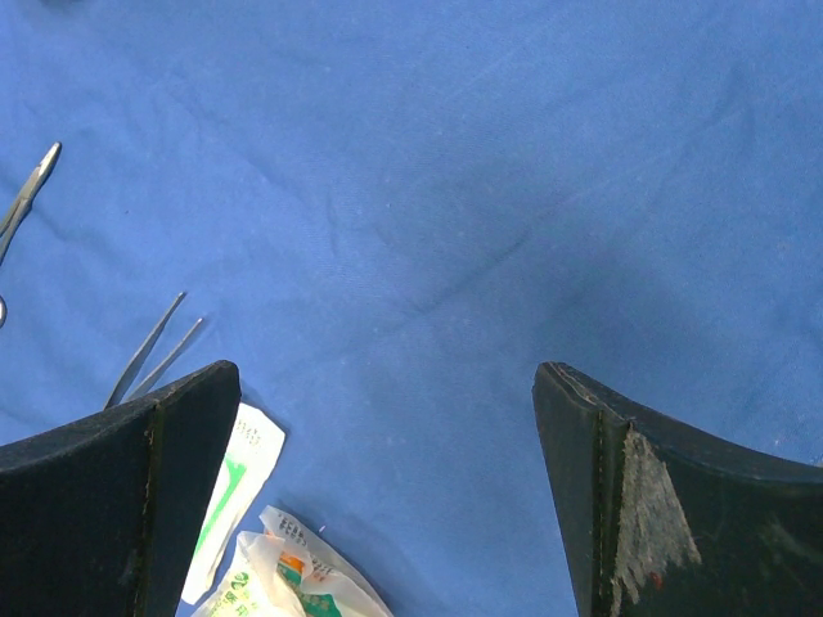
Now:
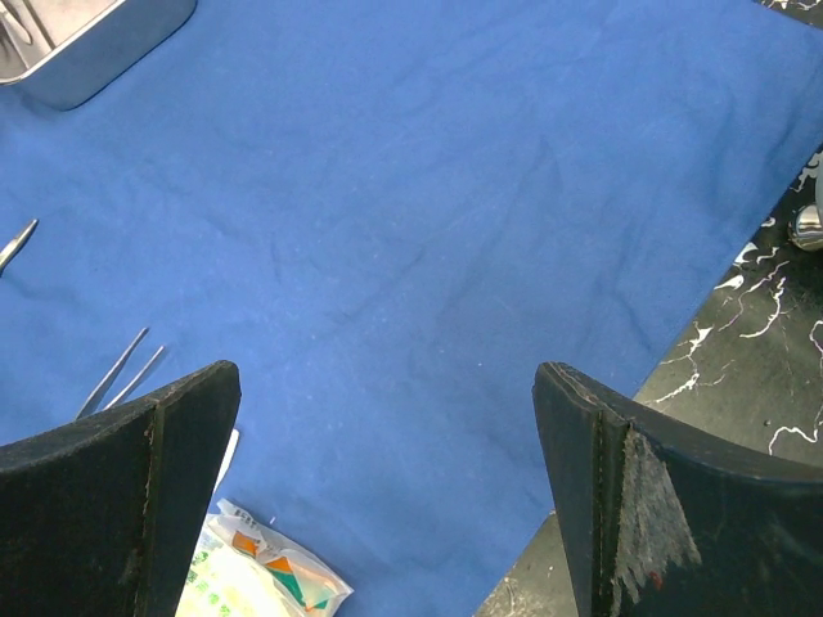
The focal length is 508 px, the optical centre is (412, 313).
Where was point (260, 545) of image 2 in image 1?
[306, 568]
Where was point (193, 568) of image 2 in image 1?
[232, 590]
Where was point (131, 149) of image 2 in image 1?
[157, 55]
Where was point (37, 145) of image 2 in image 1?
[51, 43]
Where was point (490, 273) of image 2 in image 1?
[620, 276]
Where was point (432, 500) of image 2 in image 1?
[506, 548]
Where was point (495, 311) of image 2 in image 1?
[619, 331]
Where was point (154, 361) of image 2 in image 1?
[194, 332]
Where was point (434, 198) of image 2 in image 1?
[550, 156]
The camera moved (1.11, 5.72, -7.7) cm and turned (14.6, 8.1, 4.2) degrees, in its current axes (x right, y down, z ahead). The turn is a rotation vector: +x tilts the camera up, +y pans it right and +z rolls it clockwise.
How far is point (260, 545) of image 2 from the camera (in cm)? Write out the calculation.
Match in image 1: (306, 568)
Lens distortion: small
With the camera's turn undone = (306, 568) rotated by (-14.6, -8.1, -4.2) degrees = (228, 788)
Shift in y = 788 - 545 = 243 px
Pixels from centre = 788 - 313 = 475 px
Depth = (focal length × move down - pixels from centre × move ahead) / shift = (508 × 5.72 - 475 × (-7.7)) / 243 = (2905.76 - (-3657.5)) / 243 = 6563.26 / 243 = 27.0 cm
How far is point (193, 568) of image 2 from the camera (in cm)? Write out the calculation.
Match in image 1: (232, 590)
Lens distortion: small
With the camera's turn undone = (232, 590) rotated by (-14.6, -8.1, -4.2) degrees = (128, 841)
Shift in y = 841 - 568 = 273 px
Pixels from centre = 841 - 313 = 528 px
Depth = (focal length × move down - pixels from centre × move ahead) / shift = (508 × 5.72 - 528 × (-7.7)) / 273 = (2905.76 - (-4065.6)) / 273 = 6971.36 / 273 = 25.5 cm
